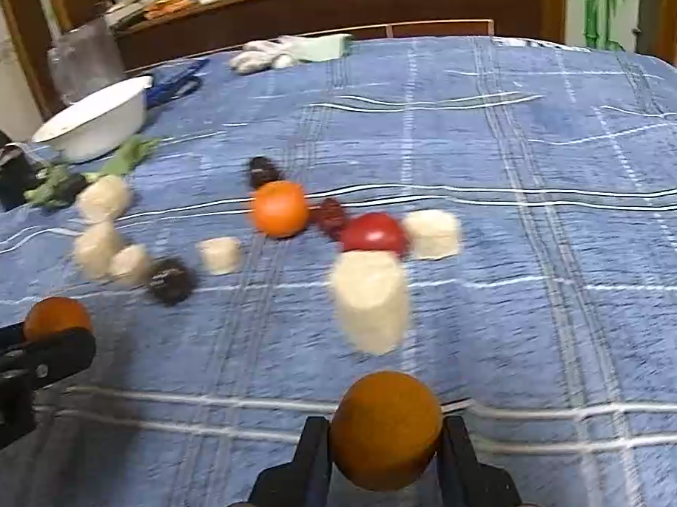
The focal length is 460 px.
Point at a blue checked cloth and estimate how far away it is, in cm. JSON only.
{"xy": [638, 331], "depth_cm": 17.3}
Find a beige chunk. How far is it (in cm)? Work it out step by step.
Pixel: (368, 281)
Edges: (365, 251), (376, 354)
Size in pixels = √((376 − 365)² + (354 − 251)²) = 104 px
True size ≈ 4.1 cm
Distance = focal length × true size ÷ size in pixels = 460 × 4.1 ÷ 104 = 18.1 cm
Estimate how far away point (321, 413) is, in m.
0.168
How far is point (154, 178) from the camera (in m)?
0.322
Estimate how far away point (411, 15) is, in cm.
70.8
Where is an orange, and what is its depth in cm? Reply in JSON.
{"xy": [384, 434], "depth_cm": 10.3}
